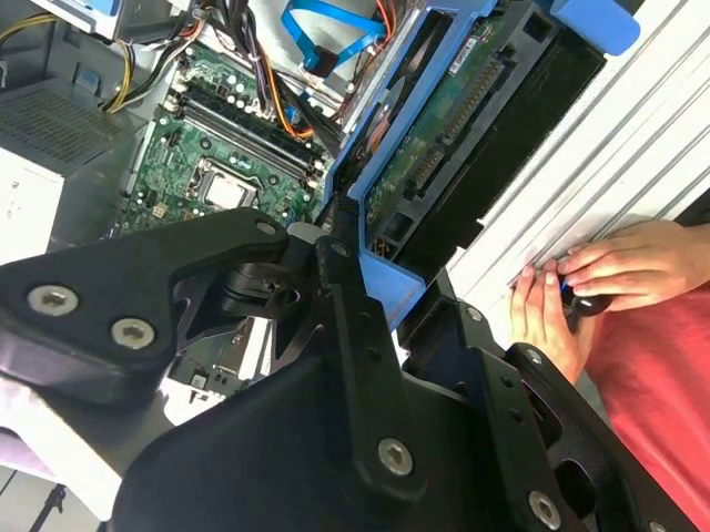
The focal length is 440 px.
Input: Which is the more distant of the surface at (557, 39) and the surface at (382, 222)?
Output: I think the surface at (382, 222).
Input: Which is the more distant of the surface at (168, 159) and the surface at (695, 426)?
Output: I think the surface at (695, 426).
Input: Which is the more distant of the surface at (662, 192) and the surface at (201, 421)?
Output: I think the surface at (662, 192).
Input: Can you estimate how far the surface at (662, 192) is from the surface at (382, 222)?
Output: Somewhere around 49.4 cm.
Input: Estimate the distance between the camera and the surface at (391, 508).
Output: The depth is 6.1 cm.
Input: Estimate the distance that separates the surface at (695, 426) and the surface at (201, 421).
Output: About 67.6 cm.
Input: If I drew a straight line from the surface at (168, 159) to the surface at (391, 508), how long would it be?
Output: I get 45.6 cm.
